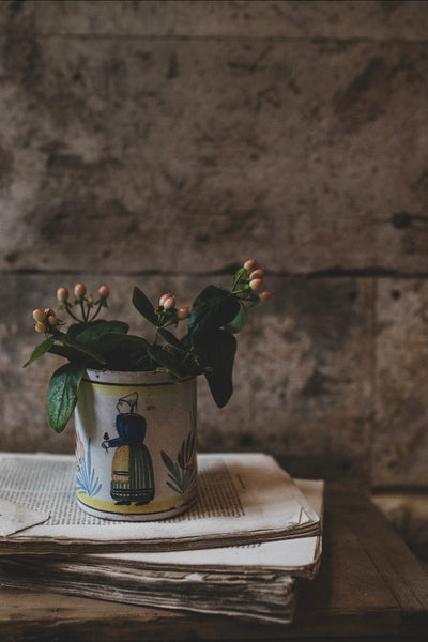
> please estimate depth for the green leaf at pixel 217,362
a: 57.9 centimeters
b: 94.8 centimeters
a
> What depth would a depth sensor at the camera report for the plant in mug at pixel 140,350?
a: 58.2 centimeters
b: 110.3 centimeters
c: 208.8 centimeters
a
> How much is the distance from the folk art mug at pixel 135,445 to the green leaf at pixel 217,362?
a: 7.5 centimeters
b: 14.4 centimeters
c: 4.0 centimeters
a
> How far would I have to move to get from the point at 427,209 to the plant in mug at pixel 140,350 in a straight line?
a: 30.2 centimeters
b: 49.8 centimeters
a
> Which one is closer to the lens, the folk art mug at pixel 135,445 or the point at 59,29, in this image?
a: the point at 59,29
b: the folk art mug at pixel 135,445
b
